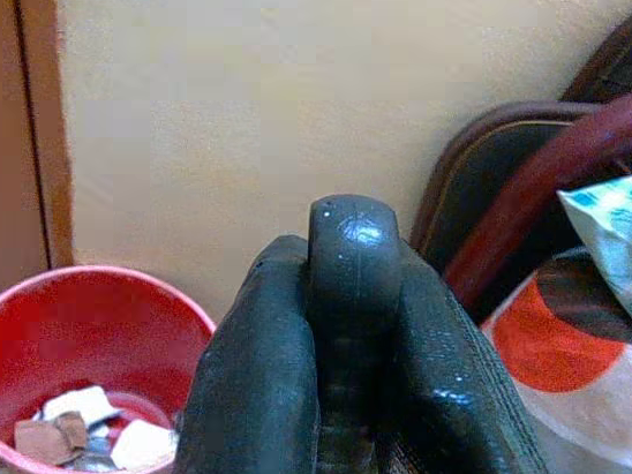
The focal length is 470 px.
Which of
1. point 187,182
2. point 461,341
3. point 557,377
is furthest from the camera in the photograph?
point 187,182

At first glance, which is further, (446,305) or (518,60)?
(518,60)

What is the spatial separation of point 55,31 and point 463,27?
40.1 centimetres

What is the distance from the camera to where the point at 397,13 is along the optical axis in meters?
0.448

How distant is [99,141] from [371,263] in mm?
534

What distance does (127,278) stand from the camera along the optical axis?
65.0 centimetres

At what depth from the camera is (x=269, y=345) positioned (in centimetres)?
6.0

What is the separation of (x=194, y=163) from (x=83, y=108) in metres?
0.132

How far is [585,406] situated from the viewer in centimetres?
39.1

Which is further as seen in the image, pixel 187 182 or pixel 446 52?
pixel 187 182

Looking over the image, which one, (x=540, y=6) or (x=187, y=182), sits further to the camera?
(x=187, y=182)

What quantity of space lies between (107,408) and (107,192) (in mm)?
373

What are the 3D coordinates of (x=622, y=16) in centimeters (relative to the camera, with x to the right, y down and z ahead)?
(30.4, -21.9, 46.9)

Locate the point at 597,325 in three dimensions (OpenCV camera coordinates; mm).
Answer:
(237, 74, 403)

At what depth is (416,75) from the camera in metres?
0.492

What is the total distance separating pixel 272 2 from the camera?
0.433 metres

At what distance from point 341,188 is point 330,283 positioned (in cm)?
51.9

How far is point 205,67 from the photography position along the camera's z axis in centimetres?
47.1

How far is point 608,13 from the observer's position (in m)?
0.465

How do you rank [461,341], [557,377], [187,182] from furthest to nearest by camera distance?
[187,182]
[557,377]
[461,341]

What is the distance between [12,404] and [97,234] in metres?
0.259

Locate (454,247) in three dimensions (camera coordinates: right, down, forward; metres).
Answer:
(0.165, 0.012, 0.563)

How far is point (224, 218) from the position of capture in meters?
0.604
